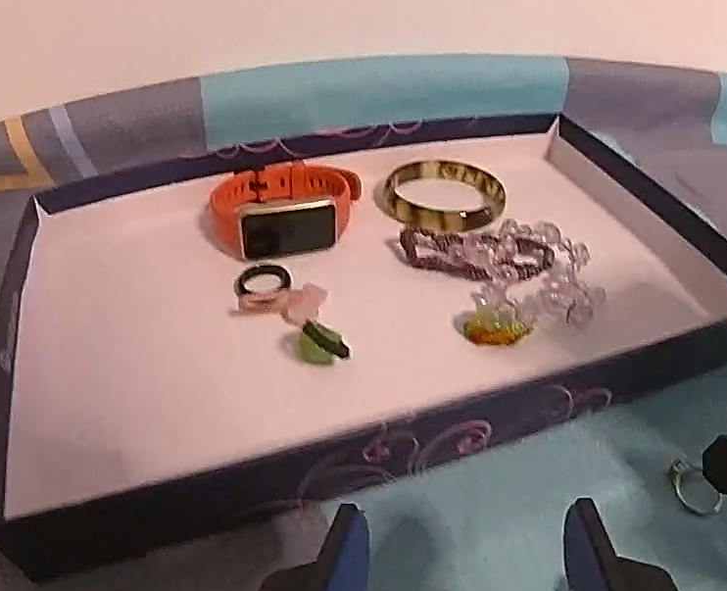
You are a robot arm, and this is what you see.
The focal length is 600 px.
Operator: Check if the orange watch at (x=277, y=213) is closer to camera than the dark blue tray at (x=361, y=462). Write 1 for yes and 0 for no.
Robot: 0
Operator: What's the z-distance of the green-orange pendant at (x=497, y=325) from the camera?
Robot: 8.7 inches
Operator: I'm trying to tell which is farther from the camera, the spot at pixel (x=383, y=509) or the spot at pixel (x=448, y=259).
Robot: The spot at pixel (x=448, y=259)
Operator: The dark blue tray at (x=361, y=462) from the orange watch at (x=277, y=213), distance?
Robot: 4.9 inches
Operator: The green-orange pendant at (x=497, y=325) is how far from the spot at pixel (x=383, y=509)?
Robot: 3.3 inches
